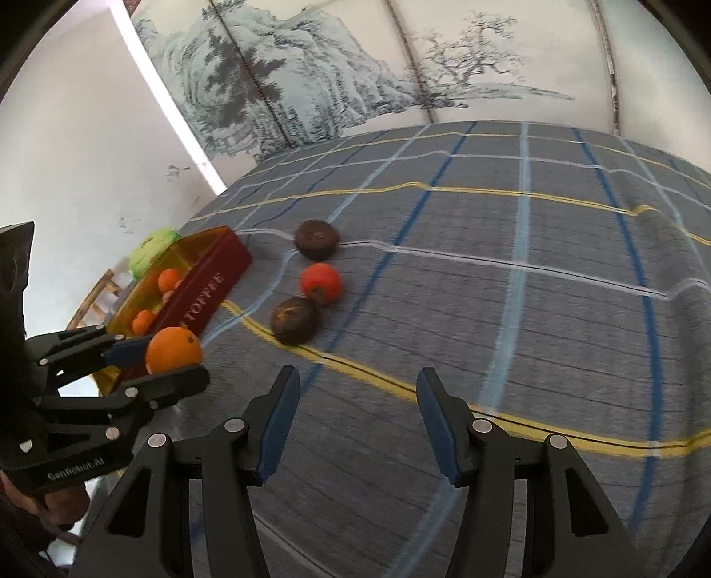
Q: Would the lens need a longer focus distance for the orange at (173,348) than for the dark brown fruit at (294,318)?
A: no
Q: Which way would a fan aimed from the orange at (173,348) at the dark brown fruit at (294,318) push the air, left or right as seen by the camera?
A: right
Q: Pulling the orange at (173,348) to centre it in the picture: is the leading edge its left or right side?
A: right
